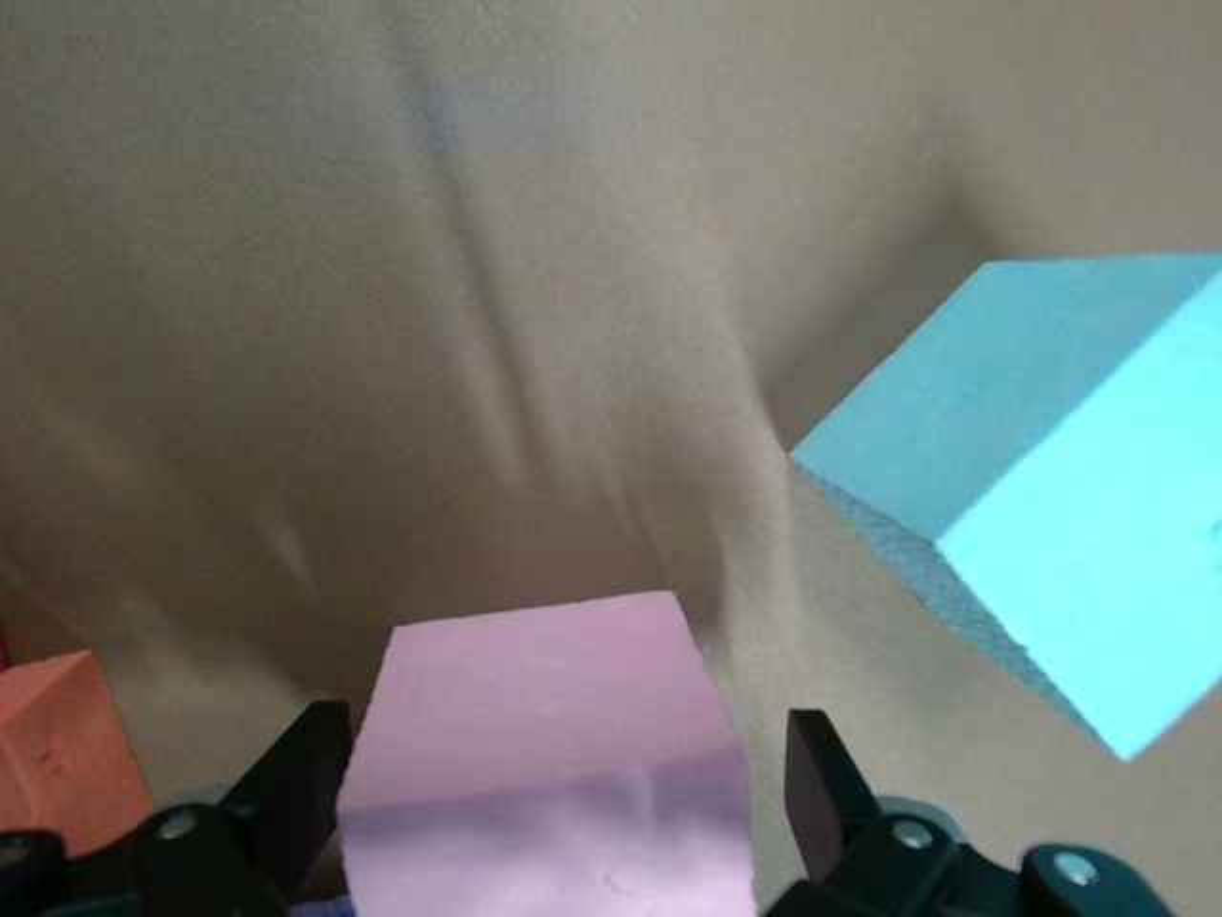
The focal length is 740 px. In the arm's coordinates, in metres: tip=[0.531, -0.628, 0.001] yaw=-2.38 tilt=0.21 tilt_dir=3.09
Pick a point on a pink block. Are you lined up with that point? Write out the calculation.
Pink block: at (543, 746)
Going straight down, the gripper lands at: (567, 723)
Error right in the picture ~ -0.006 m
Error up in the picture ~ 0.028 m (measured parallel to the ground, though from here the point appears below the landing spot)
Picture right, in the arm's axes = (cos(yaw), sin(yaw)) = (cos(-2.38), sin(-2.38)) = (-0.724, -0.690)
Picture up, in the arm's axes = (-sin(yaw), cos(yaw)) = (0.690, -0.724)
Move = error right * picture right + error up * picture up = -0.006 * (-0.724, -0.690) + 0.028 * (0.690, -0.724) = (0.024, -0.016) m
Target = tip + move = (0.531, -0.628) + (0.024, -0.016) = (0.555, -0.644) m
Distance to move = sqrt(0.024**2 + (-0.016)**2) = 0.029 m
Lined up (within 0.02 m)? 0.029 >= 0.02, so no
